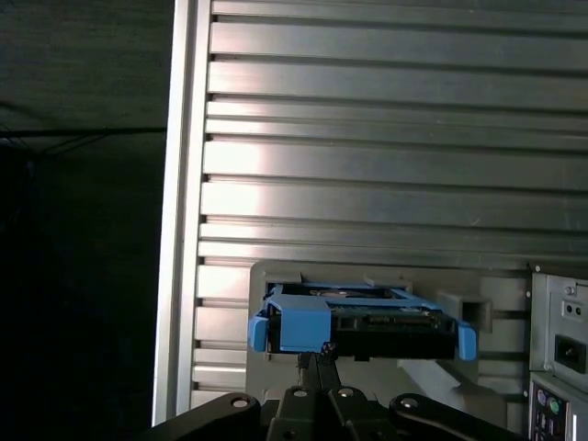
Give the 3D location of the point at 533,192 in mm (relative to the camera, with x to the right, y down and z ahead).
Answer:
(233, -31, 351)

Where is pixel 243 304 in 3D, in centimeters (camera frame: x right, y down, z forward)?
(-4.8, 7.6, 34.7)

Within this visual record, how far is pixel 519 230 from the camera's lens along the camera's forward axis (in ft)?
1.15

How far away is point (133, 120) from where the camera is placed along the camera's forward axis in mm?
1168

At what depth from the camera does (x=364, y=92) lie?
35.2cm

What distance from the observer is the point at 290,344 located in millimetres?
188

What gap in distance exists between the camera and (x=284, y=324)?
188mm

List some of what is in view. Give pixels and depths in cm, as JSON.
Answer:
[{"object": "disk", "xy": [367, 322], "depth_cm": 19.3}]

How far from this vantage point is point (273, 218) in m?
0.35

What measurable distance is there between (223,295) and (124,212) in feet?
3.07

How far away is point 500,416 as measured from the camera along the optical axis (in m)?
0.20

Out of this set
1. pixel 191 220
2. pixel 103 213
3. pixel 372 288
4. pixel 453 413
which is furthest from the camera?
pixel 103 213

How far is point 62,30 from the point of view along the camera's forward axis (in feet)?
3.90

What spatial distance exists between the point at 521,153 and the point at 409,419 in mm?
339

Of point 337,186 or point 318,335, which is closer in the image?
point 318,335

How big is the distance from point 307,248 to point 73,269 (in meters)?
1.08

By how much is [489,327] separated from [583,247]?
143 mm

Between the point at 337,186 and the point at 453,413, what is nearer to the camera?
the point at 453,413
